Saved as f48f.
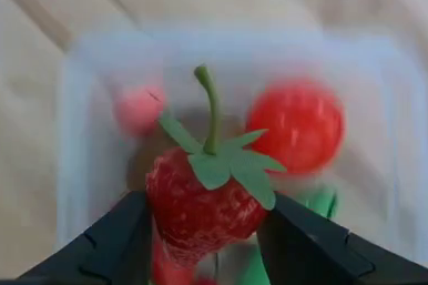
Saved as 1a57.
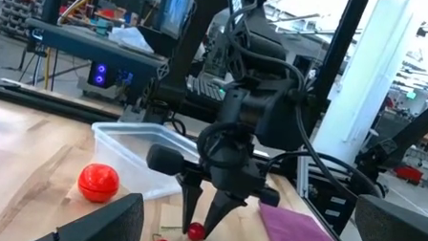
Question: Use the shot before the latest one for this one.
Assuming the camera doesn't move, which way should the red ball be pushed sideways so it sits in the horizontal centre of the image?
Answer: left

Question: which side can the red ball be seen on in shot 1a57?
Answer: left

